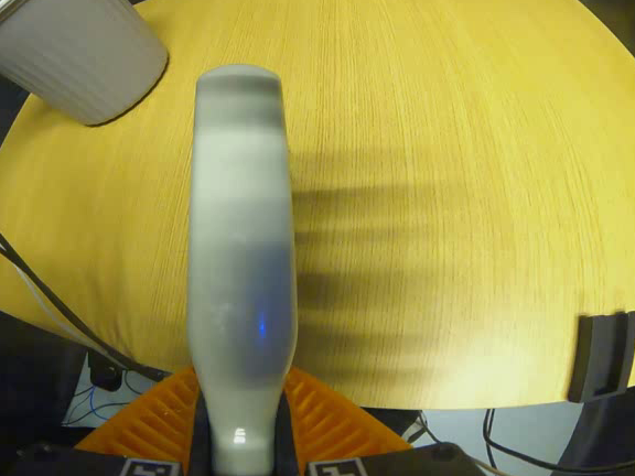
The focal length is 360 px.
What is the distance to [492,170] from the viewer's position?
0.267 meters

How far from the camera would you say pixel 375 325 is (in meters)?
0.250

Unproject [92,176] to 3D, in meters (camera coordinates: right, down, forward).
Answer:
(-0.269, -0.086, 0.358)

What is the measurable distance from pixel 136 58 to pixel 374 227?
1.140ft

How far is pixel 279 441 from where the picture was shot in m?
0.088

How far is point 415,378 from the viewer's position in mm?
231

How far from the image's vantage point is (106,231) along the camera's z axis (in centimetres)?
32.8

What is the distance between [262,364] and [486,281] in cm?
20.8

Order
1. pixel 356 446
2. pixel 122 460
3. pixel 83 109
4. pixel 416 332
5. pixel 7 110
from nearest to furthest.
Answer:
pixel 122 460, pixel 356 446, pixel 416 332, pixel 83 109, pixel 7 110

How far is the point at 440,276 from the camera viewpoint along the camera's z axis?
0.252 m

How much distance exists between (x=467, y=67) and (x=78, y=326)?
49.7 centimetres

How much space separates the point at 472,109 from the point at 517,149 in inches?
2.30

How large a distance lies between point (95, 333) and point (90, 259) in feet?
0.305

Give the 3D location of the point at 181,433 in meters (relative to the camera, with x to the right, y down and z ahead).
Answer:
(-0.036, 0.067, 0.085)

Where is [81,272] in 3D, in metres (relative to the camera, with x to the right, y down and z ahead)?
(-0.253, 0.045, 0.319)

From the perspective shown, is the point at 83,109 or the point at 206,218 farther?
the point at 83,109

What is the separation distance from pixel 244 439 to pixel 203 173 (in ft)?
0.300

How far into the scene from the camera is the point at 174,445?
78 mm

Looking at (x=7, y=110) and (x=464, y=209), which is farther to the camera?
(x=7, y=110)

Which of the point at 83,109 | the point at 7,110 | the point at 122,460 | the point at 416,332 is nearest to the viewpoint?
the point at 122,460

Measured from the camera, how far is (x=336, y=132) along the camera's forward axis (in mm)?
305

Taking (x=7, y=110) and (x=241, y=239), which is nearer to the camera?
(x=241, y=239)

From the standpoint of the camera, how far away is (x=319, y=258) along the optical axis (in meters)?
0.274
